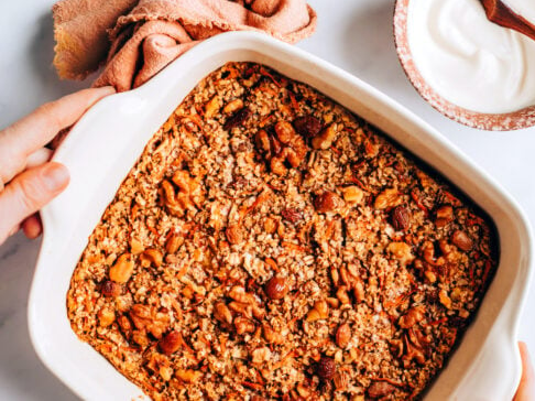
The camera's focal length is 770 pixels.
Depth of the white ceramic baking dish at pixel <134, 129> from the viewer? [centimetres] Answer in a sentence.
The white ceramic baking dish at pixel <134, 129> has a depth from the camera of 40.9 centimetres.
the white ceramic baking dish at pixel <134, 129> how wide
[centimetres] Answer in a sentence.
For the white ceramic baking dish at pixel <134, 129>, the width is 25.5 centimetres.
